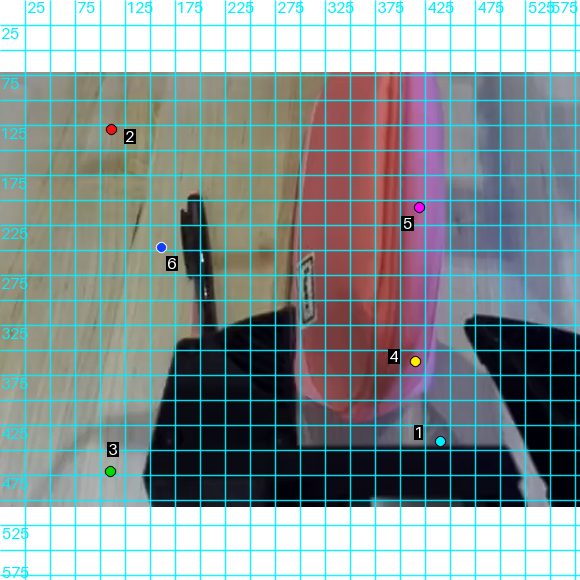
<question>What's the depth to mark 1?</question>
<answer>~24.7 centimeters</answer>
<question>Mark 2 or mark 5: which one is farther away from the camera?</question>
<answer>mark 2</answer>
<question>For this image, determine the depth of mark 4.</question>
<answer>~19.5 centimeters</answer>
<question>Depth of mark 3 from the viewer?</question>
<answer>~23.1 centimeters</answer>
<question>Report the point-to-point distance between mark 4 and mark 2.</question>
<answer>~25.7 centimeters</answer>
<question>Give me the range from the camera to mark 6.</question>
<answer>~27.8 centimeters</answer>
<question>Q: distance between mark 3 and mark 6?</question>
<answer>~13.2 centimeters</answer>
